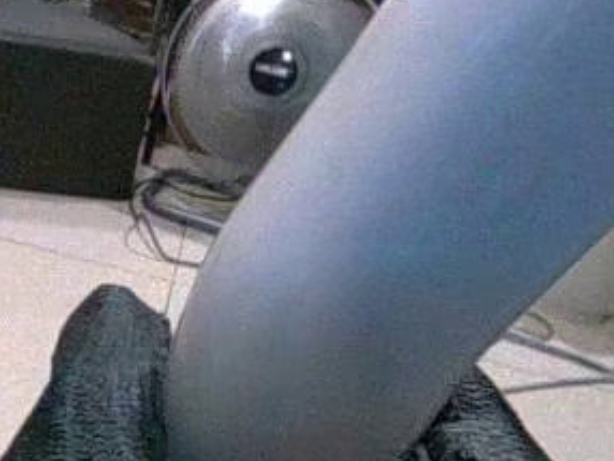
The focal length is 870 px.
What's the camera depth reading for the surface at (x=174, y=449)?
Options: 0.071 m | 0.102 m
0.071 m
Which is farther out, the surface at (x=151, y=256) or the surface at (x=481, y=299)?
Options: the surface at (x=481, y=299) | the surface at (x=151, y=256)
the surface at (x=151, y=256)
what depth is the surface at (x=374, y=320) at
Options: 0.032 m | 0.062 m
0.062 m
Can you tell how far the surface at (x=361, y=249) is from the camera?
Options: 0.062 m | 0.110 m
0.062 m
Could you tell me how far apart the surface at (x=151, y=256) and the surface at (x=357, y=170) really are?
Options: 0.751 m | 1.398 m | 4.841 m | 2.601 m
1.398 m
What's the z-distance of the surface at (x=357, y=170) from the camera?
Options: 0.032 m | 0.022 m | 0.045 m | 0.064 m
0.064 m
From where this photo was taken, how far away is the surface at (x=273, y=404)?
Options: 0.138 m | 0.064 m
0.064 m
